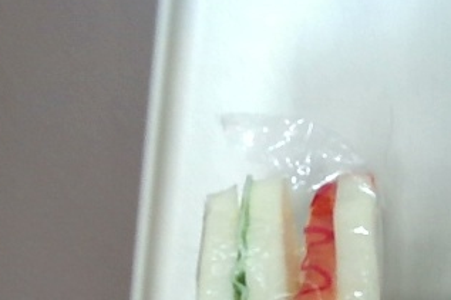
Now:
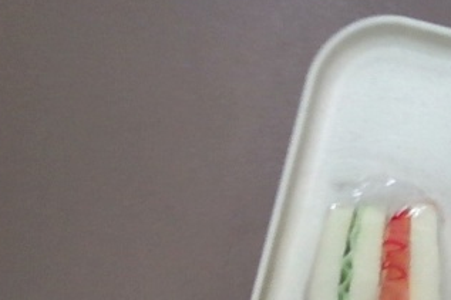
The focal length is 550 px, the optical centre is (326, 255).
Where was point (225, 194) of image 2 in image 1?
[100, 99]
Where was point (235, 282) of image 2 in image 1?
[127, 198]
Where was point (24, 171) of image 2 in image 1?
out of view
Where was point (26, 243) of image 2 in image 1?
out of view
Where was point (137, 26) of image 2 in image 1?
out of view
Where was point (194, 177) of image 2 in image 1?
[61, 83]
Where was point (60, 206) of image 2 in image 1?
out of view
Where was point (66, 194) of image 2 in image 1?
out of view
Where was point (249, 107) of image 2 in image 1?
out of view
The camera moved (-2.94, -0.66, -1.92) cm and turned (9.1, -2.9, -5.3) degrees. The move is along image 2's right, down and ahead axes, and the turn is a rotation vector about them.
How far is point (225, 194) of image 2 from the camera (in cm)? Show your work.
In image 1: (100, 99)
Lens distortion: small
Corrected for the turn = (100, 99) rotated by (-9.1, 2.9, 5.3) degrees = (149, 174)
Parallax in x = 149 - 225 = -76 px
Pixels from centre = 149 - 326 = -177 px
Depth = (focal length × move right - pixels from centre × move ahead) / parallax = (550 × (-2.94) - (-177) × (-1.92)) / (-76) = (-1617 - 339.84) / (-76) = -1956.84 / (-76) = 25.7 cm
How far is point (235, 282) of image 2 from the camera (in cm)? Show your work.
In image 1: (127, 198)
Lens distortion: small
Corrected for the turn = (127, 198) rotated by (-9.1, 2.9, 5.3) degrees = (161, 269)
Parallax in x = 161 - 235 = -74 px
Pixels from centre = 161 - 326 = -165 px
Depth = (focal length × move right - pixels from centre × move ahead) / parallax = (550 × (-2.94) - (-165) × (-1.92)) / (-74) = (-1617 - 316.8) / (-74) = -1933.8 / (-74) = 26.1 cm
